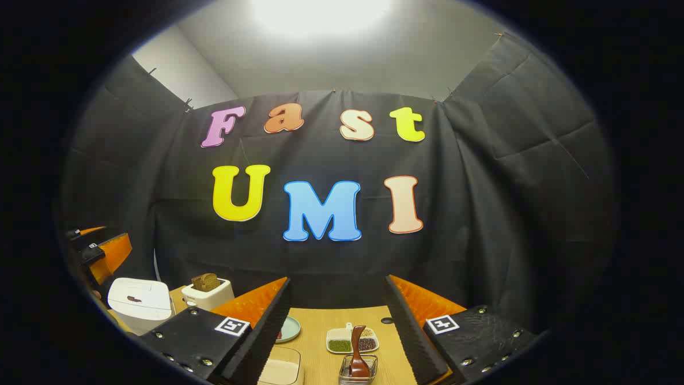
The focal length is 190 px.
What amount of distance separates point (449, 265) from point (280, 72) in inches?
120.28

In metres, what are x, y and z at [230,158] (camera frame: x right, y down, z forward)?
(-0.633, -0.227, 0.901)

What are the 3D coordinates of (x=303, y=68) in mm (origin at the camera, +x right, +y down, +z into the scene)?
(-509, -1957, 1979)

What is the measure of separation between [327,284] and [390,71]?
8.498ft

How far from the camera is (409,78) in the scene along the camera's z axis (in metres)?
1.861

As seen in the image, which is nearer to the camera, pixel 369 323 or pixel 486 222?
pixel 369 323

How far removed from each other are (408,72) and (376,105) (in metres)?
1.403

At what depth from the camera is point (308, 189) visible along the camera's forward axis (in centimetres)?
87.3

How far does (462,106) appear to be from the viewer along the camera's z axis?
91.6 cm

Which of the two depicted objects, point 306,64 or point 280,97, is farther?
point 306,64

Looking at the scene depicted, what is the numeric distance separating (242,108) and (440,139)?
129.4 centimetres

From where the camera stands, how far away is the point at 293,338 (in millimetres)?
399

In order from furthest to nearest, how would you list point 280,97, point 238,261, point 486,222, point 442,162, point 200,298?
point 280,97
point 442,162
point 238,261
point 486,222
point 200,298

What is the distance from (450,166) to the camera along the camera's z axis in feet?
2.857

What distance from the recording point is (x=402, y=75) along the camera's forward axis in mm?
1848

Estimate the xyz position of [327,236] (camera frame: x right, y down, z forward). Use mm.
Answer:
(-64, 223, 811)

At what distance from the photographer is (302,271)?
2.472 feet

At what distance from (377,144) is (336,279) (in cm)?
80.9

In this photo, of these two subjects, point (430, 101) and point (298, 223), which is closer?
point (298, 223)

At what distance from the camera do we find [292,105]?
105.5 centimetres

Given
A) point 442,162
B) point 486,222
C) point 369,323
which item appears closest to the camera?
point 369,323

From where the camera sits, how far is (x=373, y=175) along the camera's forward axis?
909mm

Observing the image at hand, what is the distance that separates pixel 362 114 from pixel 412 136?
13.39 inches
